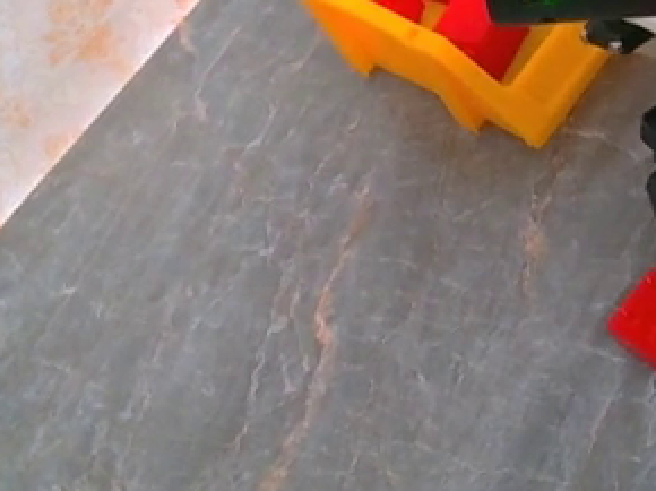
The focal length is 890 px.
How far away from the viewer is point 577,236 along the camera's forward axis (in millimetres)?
397

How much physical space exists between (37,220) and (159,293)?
13.9cm

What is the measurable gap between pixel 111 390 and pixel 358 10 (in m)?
0.244

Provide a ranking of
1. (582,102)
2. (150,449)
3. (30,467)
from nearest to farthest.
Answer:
(582,102) < (150,449) < (30,467)

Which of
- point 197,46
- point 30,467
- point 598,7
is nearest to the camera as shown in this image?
point 598,7

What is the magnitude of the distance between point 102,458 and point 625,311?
28.4cm

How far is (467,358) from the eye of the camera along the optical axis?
1.304ft

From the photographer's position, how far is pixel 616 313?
0.349 meters

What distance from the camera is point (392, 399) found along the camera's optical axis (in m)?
0.407

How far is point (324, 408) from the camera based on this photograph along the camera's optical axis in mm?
424

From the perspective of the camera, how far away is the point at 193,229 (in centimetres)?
52.9

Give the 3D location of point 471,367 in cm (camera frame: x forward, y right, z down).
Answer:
(39.4, 6.5, 5.4)

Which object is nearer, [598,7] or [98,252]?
[598,7]

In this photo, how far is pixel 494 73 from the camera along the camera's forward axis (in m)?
0.457

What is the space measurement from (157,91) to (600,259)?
346mm

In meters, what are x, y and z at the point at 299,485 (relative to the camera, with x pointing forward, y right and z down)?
(0.411, -0.012, 0.109)

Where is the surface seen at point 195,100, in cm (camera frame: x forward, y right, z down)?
(58.8, -8.4, -9.4)

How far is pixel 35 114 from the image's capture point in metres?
0.635

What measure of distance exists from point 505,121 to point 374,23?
0.253 ft

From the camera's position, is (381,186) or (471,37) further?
(381,186)

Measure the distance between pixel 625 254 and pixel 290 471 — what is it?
0.182 metres

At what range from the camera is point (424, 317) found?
0.419 metres

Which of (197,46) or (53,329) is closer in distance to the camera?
(53,329)
